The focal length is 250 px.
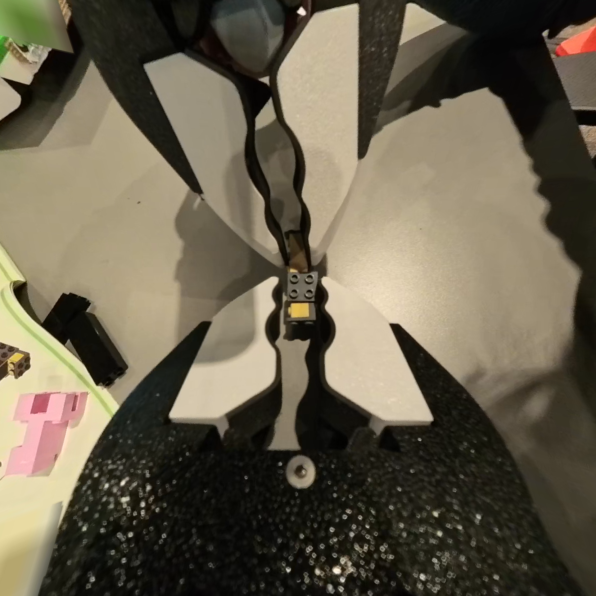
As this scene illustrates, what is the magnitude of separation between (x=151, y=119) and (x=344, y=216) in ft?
0.395

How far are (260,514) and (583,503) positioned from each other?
159 mm

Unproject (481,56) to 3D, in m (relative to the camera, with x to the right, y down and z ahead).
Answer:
(0.154, -0.202, 0.209)

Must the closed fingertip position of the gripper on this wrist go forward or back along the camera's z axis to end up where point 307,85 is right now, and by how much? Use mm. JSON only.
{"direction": "back", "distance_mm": 62}

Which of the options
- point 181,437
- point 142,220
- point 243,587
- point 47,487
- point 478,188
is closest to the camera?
point 243,587

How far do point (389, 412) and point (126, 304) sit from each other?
0.175m

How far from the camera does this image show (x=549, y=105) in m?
0.185

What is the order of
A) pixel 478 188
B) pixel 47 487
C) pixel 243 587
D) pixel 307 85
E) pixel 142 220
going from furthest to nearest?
pixel 142 220 → pixel 478 188 → pixel 47 487 → pixel 307 85 → pixel 243 587

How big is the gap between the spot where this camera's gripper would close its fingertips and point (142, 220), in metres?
0.138

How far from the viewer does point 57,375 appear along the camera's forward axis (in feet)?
0.492

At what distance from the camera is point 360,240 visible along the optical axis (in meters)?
0.166

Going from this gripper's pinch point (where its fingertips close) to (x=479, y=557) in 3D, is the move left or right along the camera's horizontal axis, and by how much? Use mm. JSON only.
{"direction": "right", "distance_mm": 29}

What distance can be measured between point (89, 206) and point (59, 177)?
5.2 centimetres

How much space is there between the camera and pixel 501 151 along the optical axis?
177mm

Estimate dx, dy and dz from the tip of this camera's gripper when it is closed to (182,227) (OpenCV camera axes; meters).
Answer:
(-0.085, -0.043, 0.041)

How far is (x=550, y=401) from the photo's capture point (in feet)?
0.411

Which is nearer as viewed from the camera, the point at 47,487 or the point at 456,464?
the point at 456,464

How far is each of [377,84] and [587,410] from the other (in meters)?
0.175

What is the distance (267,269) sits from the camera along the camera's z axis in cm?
16.6

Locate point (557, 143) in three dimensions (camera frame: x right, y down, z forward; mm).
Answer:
(181, -107, 174)

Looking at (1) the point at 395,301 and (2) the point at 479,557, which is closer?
(2) the point at 479,557

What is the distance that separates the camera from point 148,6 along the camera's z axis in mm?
68

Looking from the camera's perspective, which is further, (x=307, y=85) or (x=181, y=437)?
(x=307, y=85)

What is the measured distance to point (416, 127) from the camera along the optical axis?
0.630 feet

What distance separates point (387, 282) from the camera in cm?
15.5

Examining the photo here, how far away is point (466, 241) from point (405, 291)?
0.052 meters

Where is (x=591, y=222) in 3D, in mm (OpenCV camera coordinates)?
(179, -46, 153)
